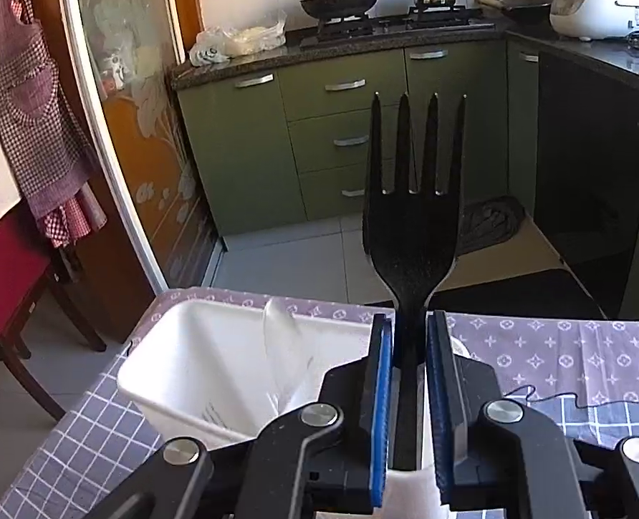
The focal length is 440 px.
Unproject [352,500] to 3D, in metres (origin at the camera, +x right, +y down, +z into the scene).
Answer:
(0.004, 0.042, 0.070)

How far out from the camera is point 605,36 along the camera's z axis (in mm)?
1010

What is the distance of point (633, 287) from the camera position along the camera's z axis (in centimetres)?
92.4

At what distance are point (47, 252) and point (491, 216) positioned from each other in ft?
5.732

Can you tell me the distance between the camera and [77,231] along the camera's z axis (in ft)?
4.079

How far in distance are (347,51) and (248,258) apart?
947 millimetres

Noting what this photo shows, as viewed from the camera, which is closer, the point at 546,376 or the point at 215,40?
the point at 546,376

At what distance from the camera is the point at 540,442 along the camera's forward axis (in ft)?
0.217

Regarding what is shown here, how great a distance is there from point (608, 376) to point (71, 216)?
1.372 metres

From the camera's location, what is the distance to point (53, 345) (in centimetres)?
164.3

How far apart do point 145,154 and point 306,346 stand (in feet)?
4.384

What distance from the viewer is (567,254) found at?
1325mm

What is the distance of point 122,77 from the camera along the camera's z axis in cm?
120.6

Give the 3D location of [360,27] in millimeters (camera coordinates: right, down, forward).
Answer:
(137, -925, 1593)

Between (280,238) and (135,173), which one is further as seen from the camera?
(280,238)

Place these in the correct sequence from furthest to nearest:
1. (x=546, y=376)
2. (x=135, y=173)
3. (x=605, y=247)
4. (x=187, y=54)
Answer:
1. (x=187, y=54)
2. (x=135, y=173)
3. (x=605, y=247)
4. (x=546, y=376)

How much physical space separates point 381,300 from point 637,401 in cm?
126.0

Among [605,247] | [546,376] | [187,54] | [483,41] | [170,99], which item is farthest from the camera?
[187,54]

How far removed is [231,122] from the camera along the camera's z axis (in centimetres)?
162.4

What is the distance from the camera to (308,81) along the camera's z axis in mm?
1530

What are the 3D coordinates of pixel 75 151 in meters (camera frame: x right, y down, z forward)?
(-0.707, -0.283, 1.094)

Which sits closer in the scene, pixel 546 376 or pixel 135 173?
pixel 546 376

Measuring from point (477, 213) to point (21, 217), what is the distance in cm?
176.2
